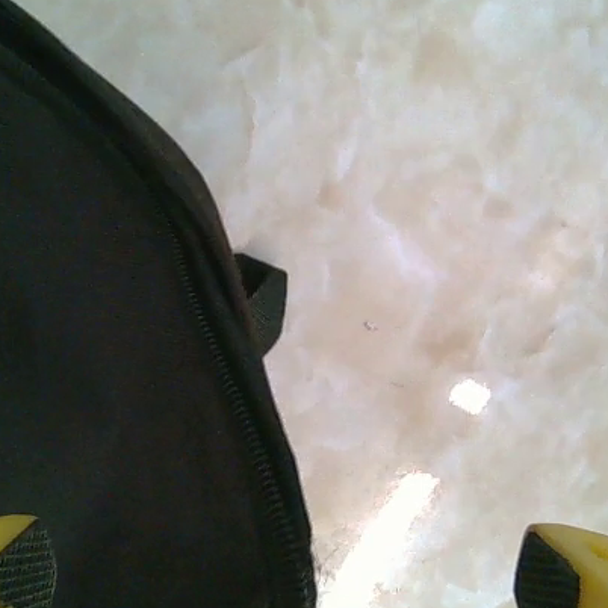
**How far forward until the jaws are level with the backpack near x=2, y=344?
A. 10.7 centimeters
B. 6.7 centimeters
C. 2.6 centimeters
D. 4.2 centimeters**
A. 10.7 centimeters

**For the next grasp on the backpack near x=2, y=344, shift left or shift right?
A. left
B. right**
A. left

